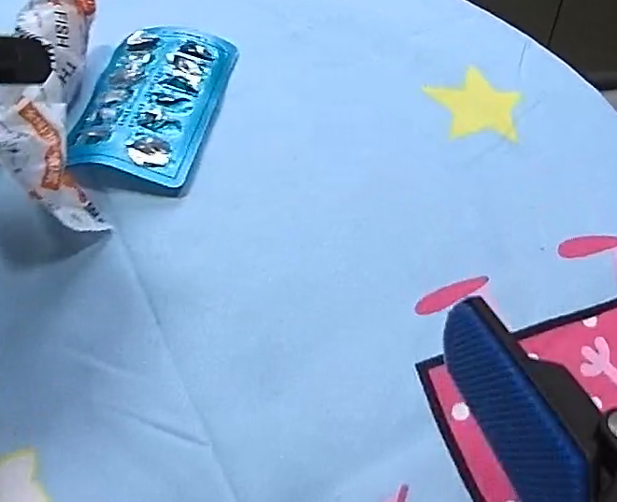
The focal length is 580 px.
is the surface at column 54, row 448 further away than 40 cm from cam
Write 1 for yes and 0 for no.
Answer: 0
